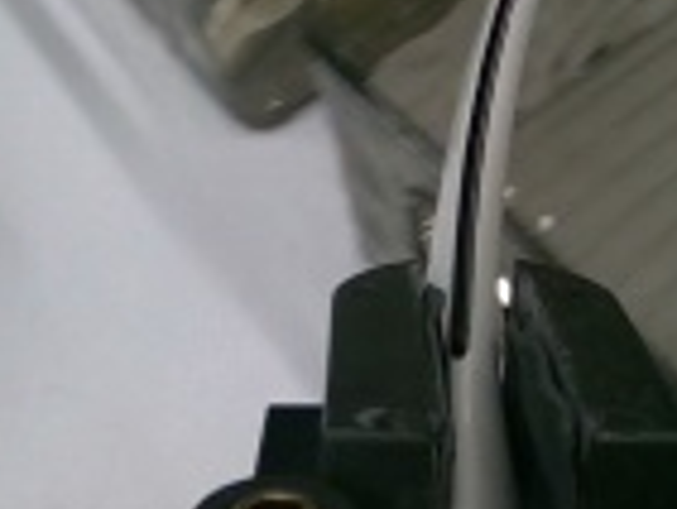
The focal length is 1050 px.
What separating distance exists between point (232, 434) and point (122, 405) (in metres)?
0.03

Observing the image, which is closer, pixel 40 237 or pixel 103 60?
pixel 40 237

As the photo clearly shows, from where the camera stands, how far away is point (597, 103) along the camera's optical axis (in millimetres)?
262

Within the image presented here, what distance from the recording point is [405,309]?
0.294 ft

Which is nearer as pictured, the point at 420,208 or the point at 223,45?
the point at 420,208

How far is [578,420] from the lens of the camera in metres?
0.07

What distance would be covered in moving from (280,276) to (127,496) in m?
0.06

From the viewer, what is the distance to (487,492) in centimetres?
8.4

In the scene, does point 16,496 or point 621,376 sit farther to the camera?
point 16,496

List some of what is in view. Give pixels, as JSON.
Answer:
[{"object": "spoon", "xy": [516, 7]}]

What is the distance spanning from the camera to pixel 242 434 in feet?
0.76

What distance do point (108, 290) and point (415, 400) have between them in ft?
0.63

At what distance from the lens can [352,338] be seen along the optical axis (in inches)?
3.34

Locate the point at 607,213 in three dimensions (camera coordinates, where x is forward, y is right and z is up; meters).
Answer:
(0.245, 0.064, 0.010)

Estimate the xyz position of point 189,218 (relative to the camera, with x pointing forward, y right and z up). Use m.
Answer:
(0.264, -0.037, 0.009)

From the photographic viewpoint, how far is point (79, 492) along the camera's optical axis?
230 mm

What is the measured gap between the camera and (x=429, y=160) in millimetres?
170

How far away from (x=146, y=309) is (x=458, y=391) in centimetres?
17.2
